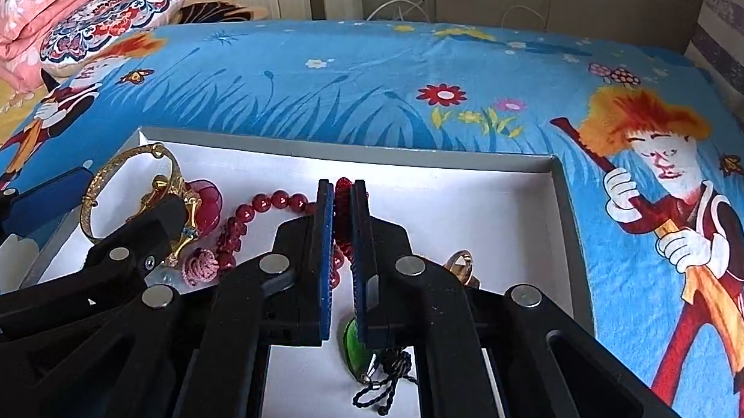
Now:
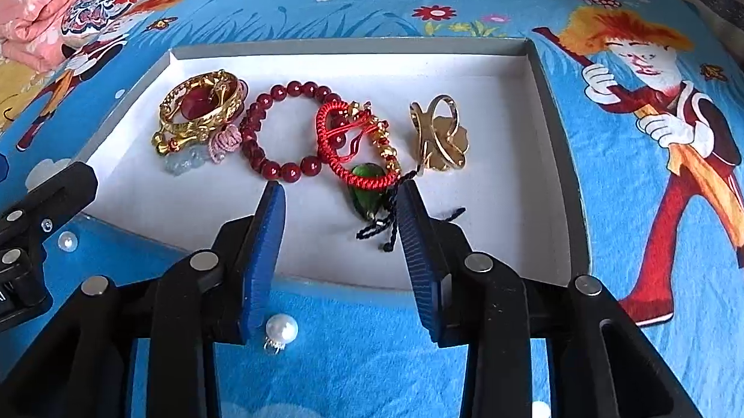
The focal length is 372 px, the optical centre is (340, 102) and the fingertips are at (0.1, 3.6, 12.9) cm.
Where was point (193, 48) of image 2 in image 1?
[165, 128]
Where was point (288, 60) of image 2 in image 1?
[274, 161]
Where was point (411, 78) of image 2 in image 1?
[415, 192]
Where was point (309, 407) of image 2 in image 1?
out of view
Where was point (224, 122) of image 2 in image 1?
[198, 243]
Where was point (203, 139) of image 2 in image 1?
[174, 262]
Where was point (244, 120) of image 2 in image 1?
[222, 239]
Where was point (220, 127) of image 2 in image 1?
[194, 249]
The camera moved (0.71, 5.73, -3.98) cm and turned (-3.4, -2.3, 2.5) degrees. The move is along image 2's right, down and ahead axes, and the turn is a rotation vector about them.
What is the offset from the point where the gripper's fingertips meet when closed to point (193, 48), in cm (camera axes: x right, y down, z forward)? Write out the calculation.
Same point in image 1: (165, 128)
Lens distortion: too large to triangulate
Estimated depth ≈ 29.9 cm
Right of the camera ≈ -12.6 cm
Down from the camera ≈ -4.6 cm
Offset = (right, down, depth) - fingertips = (-12.6, -4.6, 29.9) - (0.1, 3.6, 12.9) = (-12.7, -8.2, 17.0) cm
Between the fingers? no
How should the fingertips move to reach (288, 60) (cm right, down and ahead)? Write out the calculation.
Same point in image 1: (274, 161)
Lens distortion: small
Without the rotation = (274, 161) rotated by (3.4, 2.3, -2.5) degrees = (292, 141)
Disparity in y = 141 - 60 = 81 px
Pixels from centre = 141 - 102 = 39 px
Depth = (focal length × move down - pixels from centre × move ahead) / disparity = (372 × 5.73 - 39 × (-3.98)) / 81 = (2131.56 - (-155.22)) / 81 = 2286.78 / 81 = 28.2 cm
Right of the camera = (x - centre x) × depth / focal length = (288 - 340) × 28.2 / 372 = -3.9 cm
Down from the camera = (y - centre y) × depth / focal length = (60 - 102) × 28.2 / 372 = -3.2 cm
Offset = (right, down, depth) - fingertips = (-3.9, -3.2, 28.2) - (0.1, 3.6, 12.9) = (-4.0, -6.8, 15.3) cm
Between the fingers? no
